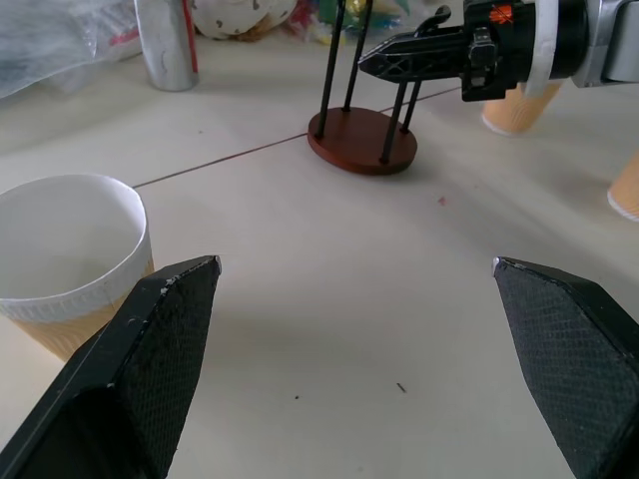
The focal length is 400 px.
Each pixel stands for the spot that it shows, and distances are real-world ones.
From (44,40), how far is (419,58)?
323mm

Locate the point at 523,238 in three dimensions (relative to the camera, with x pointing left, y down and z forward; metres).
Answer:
(-0.166, -0.002, 0.319)

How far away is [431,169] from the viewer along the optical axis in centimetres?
36.5

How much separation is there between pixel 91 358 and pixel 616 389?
82mm

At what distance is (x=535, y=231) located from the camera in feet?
1.072

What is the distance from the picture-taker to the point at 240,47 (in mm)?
473

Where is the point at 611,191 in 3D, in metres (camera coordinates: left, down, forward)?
(-0.279, -0.047, 0.372)

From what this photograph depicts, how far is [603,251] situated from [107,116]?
446 millimetres

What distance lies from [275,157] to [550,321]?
0.977 ft

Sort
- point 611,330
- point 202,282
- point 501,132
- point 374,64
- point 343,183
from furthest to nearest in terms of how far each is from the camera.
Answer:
point 501,132
point 343,183
point 374,64
point 202,282
point 611,330

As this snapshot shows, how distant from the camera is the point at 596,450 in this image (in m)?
0.064

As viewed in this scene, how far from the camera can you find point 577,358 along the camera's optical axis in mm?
69

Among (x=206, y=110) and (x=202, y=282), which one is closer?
(x=202, y=282)

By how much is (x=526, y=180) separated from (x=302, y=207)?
0.727ft

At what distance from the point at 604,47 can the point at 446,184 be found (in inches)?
5.97

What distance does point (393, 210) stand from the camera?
12.71 inches

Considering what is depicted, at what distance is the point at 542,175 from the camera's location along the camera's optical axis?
38.3cm

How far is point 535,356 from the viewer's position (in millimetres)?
83

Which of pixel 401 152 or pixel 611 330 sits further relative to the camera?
pixel 401 152

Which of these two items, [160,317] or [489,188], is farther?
[489,188]

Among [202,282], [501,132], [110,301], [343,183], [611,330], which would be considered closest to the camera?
[611,330]

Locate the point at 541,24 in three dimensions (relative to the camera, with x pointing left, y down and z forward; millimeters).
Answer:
(-129, -126, 226)

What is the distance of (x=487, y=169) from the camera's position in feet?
1.234
